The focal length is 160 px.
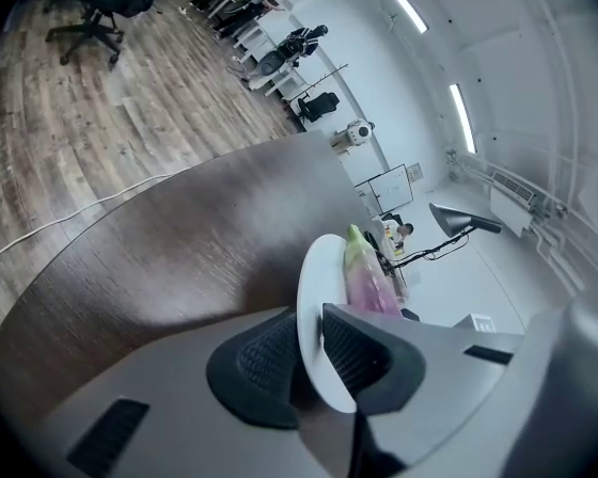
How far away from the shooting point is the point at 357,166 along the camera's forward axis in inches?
140.35

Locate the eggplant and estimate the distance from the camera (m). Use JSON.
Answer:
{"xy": [365, 276], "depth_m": 0.148}

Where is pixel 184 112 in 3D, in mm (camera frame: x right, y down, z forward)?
(-912, -950, 901)

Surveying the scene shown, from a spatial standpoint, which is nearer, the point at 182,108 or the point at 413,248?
the point at 182,108

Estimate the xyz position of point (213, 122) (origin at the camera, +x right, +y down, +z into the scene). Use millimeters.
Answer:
(-779, -1010, 1140)

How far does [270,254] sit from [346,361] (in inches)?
3.86

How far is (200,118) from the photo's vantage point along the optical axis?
102.5cm

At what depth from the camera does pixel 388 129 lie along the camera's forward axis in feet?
9.35

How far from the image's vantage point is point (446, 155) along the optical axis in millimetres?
2751

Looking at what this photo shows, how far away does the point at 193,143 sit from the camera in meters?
0.94

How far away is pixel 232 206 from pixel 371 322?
0.12m

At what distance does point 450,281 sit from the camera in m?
1.92

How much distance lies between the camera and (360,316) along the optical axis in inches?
3.33

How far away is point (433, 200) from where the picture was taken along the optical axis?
316.2 centimetres

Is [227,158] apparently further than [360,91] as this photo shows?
No

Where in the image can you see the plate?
(316, 306)

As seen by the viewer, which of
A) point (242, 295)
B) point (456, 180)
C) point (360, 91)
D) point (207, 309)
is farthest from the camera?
point (456, 180)

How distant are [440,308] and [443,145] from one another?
12.108 ft

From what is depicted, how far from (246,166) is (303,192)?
11.5cm
